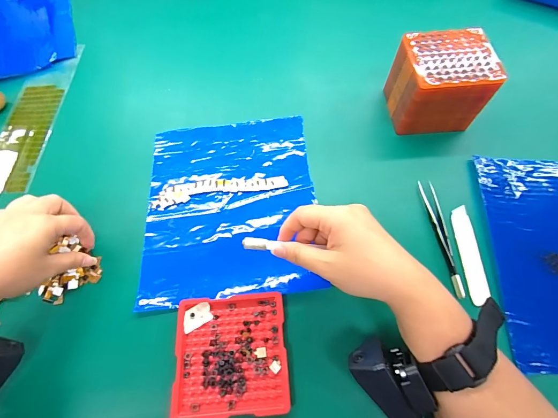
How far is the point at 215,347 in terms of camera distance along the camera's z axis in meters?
0.281

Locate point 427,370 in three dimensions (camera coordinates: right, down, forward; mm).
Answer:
(107, 118, 219)

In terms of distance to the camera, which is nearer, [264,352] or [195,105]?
[264,352]

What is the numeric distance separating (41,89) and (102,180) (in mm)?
223

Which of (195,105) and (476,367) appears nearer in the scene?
(476,367)

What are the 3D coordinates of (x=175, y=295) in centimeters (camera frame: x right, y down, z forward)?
(-10.6, 8.8, 30.9)

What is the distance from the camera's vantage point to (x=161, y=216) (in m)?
0.347

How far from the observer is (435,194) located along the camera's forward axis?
33.3 centimetres

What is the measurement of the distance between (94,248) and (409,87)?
0.395 meters

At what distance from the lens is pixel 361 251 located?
0.711 ft

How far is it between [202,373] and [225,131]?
0.918 feet

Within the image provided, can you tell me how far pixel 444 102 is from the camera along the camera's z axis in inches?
12.95

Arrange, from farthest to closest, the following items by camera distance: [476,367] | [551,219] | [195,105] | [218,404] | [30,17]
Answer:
[30,17] > [195,105] > [551,219] > [218,404] > [476,367]

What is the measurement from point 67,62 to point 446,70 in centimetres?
54.4

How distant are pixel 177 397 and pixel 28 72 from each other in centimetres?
51.7

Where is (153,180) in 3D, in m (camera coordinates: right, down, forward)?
(-0.154, -0.035, 0.370)

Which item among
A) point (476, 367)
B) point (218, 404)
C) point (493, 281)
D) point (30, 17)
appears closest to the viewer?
point (476, 367)

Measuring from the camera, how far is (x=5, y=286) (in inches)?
9.31

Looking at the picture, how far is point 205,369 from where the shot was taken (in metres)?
0.273

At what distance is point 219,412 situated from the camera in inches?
10.06

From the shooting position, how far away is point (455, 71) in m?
0.315

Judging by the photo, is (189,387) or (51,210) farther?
(51,210)

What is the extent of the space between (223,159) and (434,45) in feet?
0.893
